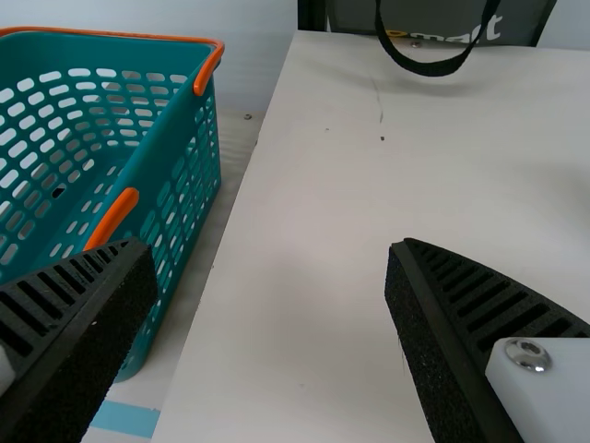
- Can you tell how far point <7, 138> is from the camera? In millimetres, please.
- 411 mm
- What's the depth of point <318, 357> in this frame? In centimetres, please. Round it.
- 24 cm
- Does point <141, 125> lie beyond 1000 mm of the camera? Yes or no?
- no
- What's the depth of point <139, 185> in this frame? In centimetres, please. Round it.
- 27 cm
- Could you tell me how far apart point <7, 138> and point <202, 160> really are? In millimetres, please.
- 226 mm
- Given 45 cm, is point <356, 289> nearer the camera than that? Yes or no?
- yes
